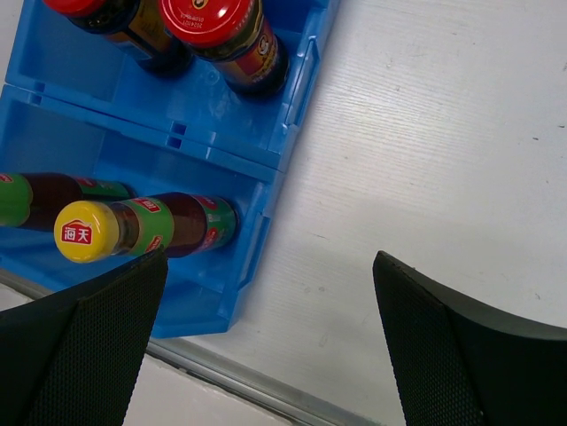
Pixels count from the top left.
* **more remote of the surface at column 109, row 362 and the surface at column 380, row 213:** the surface at column 380, row 213
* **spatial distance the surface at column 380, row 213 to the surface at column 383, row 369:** 15.1 cm
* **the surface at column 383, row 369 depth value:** 33.4 cm
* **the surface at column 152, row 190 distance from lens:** 38.6 cm
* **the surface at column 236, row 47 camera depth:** 24.4 cm
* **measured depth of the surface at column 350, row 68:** 33.8 cm
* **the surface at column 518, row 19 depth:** 30.5 cm
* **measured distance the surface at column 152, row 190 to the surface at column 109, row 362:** 30.8 cm
